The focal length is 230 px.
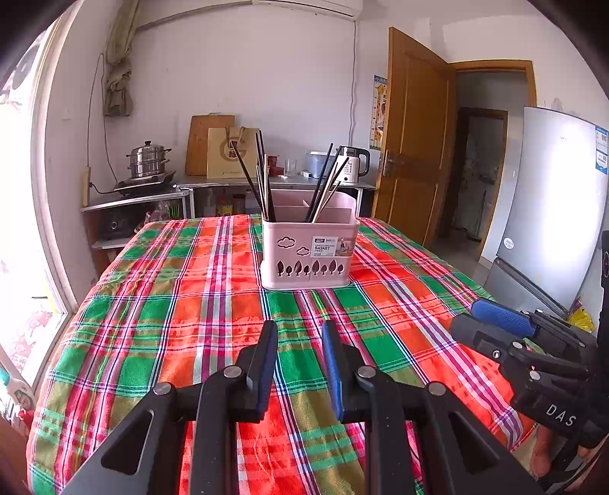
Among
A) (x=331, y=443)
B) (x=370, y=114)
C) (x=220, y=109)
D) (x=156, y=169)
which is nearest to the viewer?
(x=331, y=443)

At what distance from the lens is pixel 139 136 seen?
1.177m

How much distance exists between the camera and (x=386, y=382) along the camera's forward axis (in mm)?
71

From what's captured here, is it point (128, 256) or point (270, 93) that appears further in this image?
point (270, 93)

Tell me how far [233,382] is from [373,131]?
6.766ft

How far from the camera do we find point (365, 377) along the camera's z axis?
0.075 meters

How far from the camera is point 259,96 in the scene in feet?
4.350

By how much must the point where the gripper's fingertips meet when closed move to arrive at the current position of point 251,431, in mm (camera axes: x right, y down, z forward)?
(-44, 112, 36)

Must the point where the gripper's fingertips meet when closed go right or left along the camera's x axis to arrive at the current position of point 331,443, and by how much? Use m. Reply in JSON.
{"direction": "right", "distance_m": 0.026}

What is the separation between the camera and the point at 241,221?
632 mm

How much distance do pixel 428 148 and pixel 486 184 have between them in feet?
8.725

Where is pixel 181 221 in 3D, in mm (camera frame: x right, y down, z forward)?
(-350, -132, 611)

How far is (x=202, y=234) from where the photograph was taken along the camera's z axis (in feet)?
1.779

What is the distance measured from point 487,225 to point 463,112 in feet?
5.582

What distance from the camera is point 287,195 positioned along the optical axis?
1.293ft

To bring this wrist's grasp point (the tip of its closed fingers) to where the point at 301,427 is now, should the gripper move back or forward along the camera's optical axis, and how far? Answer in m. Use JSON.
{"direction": "forward", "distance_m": 0.046}

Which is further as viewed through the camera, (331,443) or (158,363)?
(158,363)

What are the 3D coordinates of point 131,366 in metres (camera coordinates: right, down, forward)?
(-0.196, 0.115, 0.198)

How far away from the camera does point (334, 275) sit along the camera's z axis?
382 millimetres

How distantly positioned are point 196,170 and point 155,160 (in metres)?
0.346

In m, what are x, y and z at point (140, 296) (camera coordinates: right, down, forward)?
(-0.258, 0.047, 0.308)

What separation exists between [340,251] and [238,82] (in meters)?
1.624

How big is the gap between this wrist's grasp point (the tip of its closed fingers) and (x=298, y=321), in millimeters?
180

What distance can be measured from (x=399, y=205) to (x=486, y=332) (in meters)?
1.645

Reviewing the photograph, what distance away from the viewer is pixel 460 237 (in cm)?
313.8

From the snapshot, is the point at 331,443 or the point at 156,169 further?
the point at 156,169

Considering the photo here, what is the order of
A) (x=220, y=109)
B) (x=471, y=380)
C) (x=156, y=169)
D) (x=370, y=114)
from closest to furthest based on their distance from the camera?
1. (x=471, y=380)
2. (x=156, y=169)
3. (x=220, y=109)
4. (x=370, y=114)
